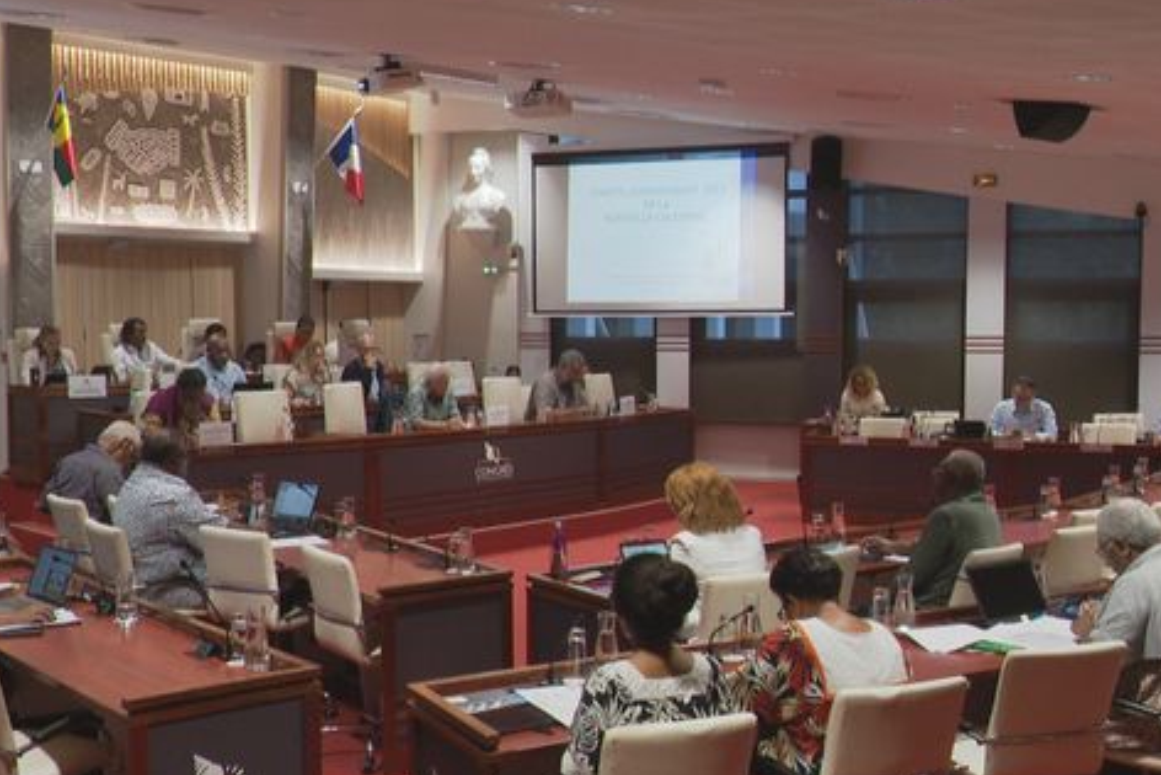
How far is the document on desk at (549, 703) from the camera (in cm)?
383.0
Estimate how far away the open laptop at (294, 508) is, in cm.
675.4
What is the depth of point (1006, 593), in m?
4.879
